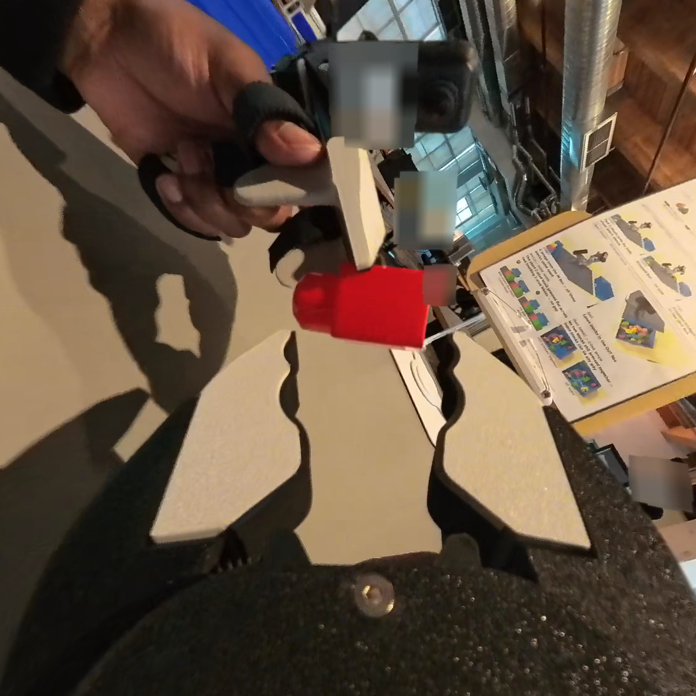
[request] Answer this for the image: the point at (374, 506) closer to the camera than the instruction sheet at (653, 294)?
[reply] Yes.
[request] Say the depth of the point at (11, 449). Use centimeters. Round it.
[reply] Around 13 cm.
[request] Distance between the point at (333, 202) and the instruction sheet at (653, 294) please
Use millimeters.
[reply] Around 592 mm.
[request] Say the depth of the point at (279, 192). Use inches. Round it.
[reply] Around 6 in.
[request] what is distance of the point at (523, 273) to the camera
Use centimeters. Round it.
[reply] Around 56 cm.
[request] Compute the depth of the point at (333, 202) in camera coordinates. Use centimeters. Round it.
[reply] Around 14 cm.
